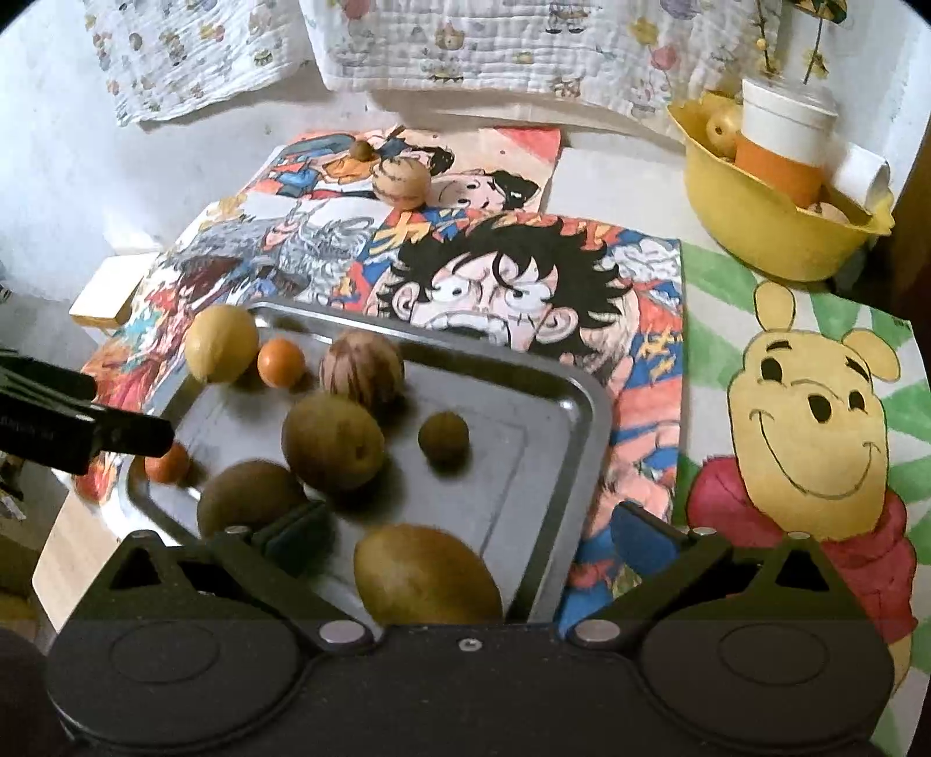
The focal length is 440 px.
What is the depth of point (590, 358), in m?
0.274
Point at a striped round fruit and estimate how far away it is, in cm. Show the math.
Location: (361, 370)
Endpoints: (327, 350), (404, 389)
Span in pixels = sqrt((404 - 327)^2 + (389 - 350)^2) = 86 px
True span: about 5.0 cm
Depth = focal length * true span / span in pixels = 440 * 5.0 / 86 = 25.6 cm
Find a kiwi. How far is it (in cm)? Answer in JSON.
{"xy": [248, 495], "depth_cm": 19.2}
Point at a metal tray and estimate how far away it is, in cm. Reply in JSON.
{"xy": [593, 407], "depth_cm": 23.8}
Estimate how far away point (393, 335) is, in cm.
28.2
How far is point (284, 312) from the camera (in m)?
0.311
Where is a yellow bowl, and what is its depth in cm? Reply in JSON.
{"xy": [774, 232], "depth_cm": 24.4}
